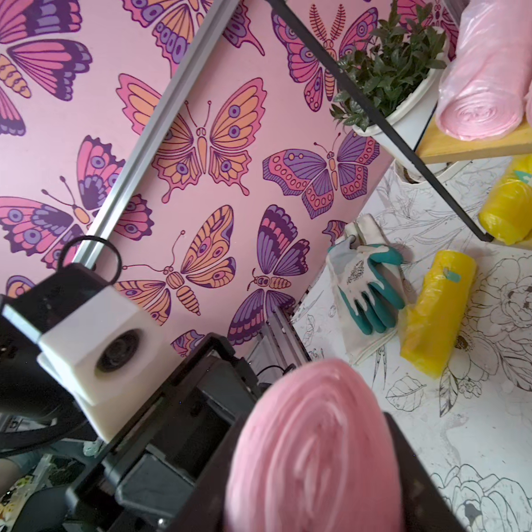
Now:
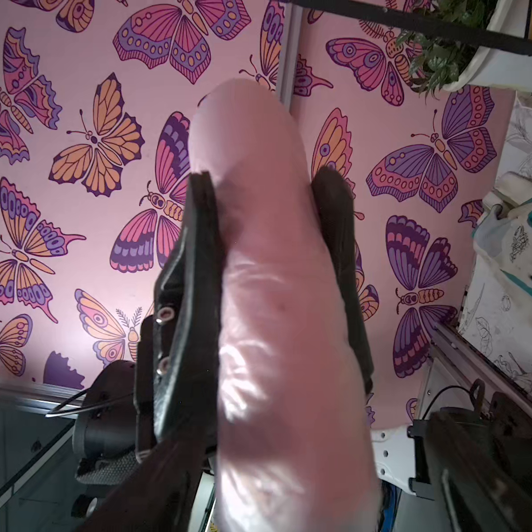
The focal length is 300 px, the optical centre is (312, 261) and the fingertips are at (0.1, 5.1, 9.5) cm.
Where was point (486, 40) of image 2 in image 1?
[385, 128]
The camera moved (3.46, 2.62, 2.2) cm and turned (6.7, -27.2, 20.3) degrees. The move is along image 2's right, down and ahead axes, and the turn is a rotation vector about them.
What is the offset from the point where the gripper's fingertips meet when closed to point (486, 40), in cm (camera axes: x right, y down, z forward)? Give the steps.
Same point in image 1: (385, 128)
Lens distortion: small, but non-square pixels can throw off triangulation
Depth: about 20.5 cm
Right of the camera: about 11.9 cm
Down from the camera: about -14.1 cm
Offset = (right, down, depth) - fingertips = (11.9, -14.1, 20.5) - (0.1, 5.1, 9.5) = (11.8, -19.2, 11.0) cm
Between the fingers? no
